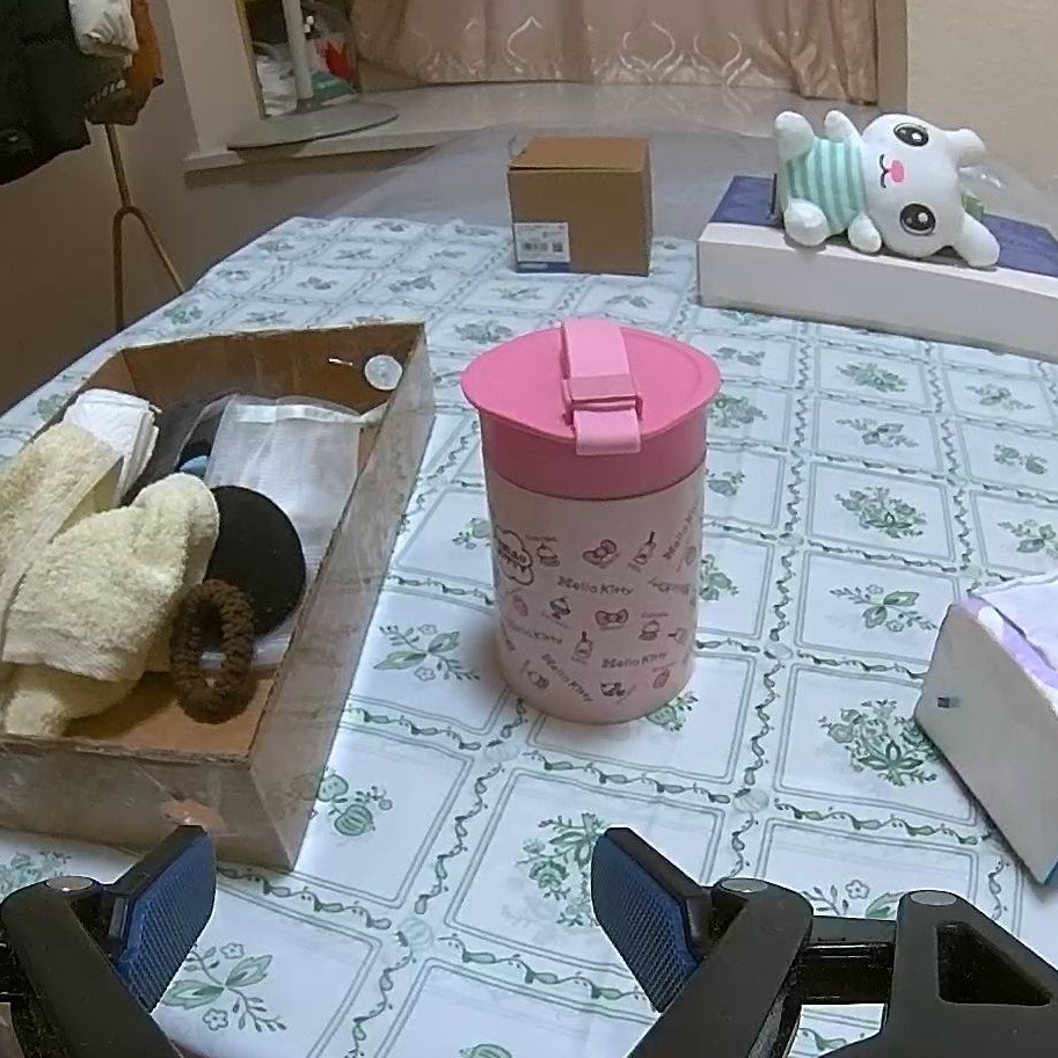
(1) Tell me if the pink cup is wider than 4 cm.
Solution: yes
(2) Camera distance of the pink cup?
Solution: 26.0 cm
(3) Order the white plush toy and the cardboard tray at column 131, row 773 by distance to the camera: which is closest?
Solution: the cardboard tray
